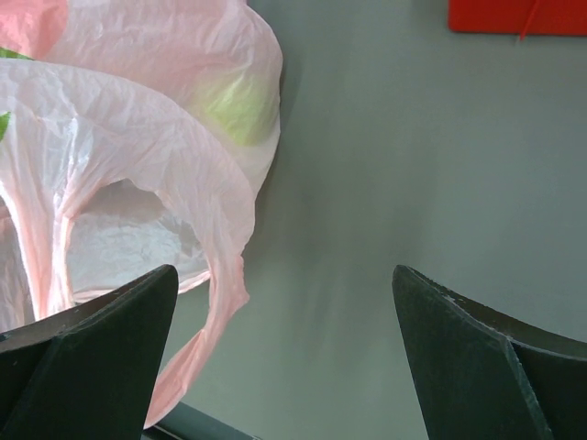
Q: Tool tip moves 9 cm along its heading. Still short of the pink plastic bag at <184, 151> afterwards?
A: No.
Q: L/R offset to the pink plastic bag at <184, 151> from the tips? Reply in plain English.
A: For the fingers to line up with the pink plastic bag at <184, 151>, the hand should shift 5.3 cm left.
